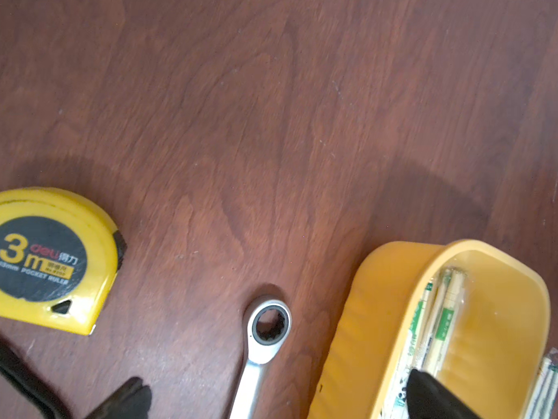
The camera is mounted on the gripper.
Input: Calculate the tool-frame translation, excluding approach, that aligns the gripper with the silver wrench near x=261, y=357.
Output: Left 1.4 centimeters and down 6.5 centimeters
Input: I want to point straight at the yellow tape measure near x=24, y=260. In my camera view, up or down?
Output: Up
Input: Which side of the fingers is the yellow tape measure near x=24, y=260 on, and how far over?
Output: Left 10.6 centimeters
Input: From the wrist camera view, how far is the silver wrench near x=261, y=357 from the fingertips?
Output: 9.0 centimeters
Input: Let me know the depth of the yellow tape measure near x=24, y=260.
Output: 11.1 centimeters
